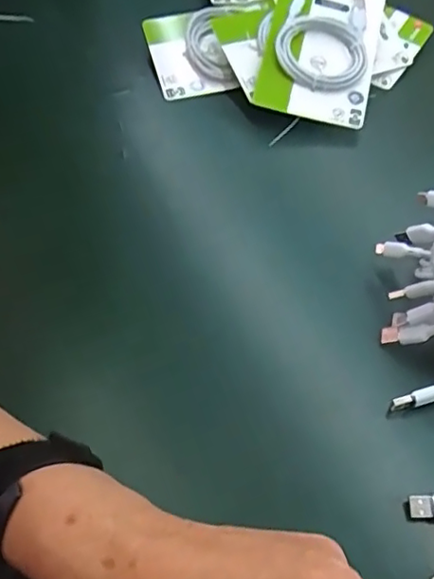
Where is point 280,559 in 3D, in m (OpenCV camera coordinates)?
(0.025, 0.105, 0.219)

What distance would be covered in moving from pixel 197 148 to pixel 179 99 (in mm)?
63

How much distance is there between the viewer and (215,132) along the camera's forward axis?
1.764ft

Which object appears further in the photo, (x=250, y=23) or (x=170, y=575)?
(x=250, y=23)

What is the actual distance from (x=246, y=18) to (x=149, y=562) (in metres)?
0.478

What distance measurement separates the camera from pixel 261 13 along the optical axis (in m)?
0.558

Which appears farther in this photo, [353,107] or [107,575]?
[353,107]

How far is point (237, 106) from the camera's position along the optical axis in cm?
54.4

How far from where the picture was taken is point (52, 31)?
817 millimetres

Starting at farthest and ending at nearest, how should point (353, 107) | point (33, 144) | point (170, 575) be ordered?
1. point (33, 144)
2. point (353, 107)
3. point (170, 575)

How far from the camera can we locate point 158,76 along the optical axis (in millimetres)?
562

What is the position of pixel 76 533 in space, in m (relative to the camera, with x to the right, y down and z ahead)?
(-0.056, 0.098, 0.230)

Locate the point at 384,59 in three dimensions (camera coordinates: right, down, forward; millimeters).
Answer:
(155, -209, 555)

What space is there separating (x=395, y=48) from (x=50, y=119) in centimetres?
33.2

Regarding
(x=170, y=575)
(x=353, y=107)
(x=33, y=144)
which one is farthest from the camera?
(x=33, y=144)

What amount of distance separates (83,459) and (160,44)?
43.3 centimetres

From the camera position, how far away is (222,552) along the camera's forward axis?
22.4 cm

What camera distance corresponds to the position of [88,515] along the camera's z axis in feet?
0.769

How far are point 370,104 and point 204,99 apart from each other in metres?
0.150

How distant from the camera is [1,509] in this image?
0.795ft

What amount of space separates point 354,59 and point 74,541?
45.6 cm

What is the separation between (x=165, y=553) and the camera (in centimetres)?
22.2
